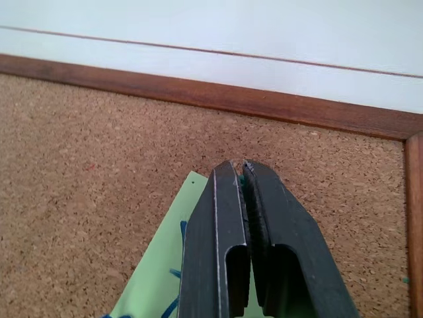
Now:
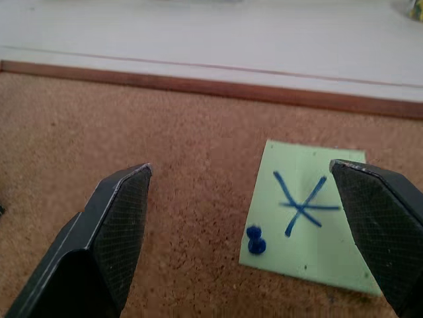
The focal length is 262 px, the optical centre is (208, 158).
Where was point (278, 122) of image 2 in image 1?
[198, 137]
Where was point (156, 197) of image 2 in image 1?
[29, 249]
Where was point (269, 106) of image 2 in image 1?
[193, 113]
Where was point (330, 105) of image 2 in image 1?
[268, 111]
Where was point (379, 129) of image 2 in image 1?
[321, 151]
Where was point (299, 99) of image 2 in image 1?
[231, 102]
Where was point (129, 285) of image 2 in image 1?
on the gripper
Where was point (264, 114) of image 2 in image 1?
[185, 124]
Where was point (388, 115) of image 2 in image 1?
[339, 128]
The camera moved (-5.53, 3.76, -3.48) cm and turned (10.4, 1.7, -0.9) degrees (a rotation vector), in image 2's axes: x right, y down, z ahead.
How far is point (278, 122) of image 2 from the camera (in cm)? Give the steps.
In image 1: (198, 137)
Lens distortion: small
Without the rotation = (198, 137) rotated by (-10.4, -1.7, 0.9) degrees = (190, 184)
Shift in x = 190 - 278 = -88 px
Pixels from centre = 190 - 208 = -18 px
Depth = (focal length * move right - pixels from centre * move ahead) / shift = (262 * (-5.53) - (-18) * (-3.48)) / (-88) = (-1448.86 - 62.64) / (-88) = -1511.5 / (-88) = 17.2 cm
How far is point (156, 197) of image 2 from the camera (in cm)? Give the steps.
In image 1: (29, 249)
Lens distortion: small
Without the rotation = (29, 249) rotated by (-10.4, -1.7, 0.9) degrees = (-1, 306)
Shift in x = -1 - 156 = -157 px
Pixels from centre = -1 - 208 = -209 px
Depth = (focal length * move right - pixels from centre * move ahead) / shift = (262 * (-5.53) - (-209) * (-3.48)) / (-157) = (-1448.86 - 727.32) / (-157) = -2176.18 / (-157) = 13.9 cm
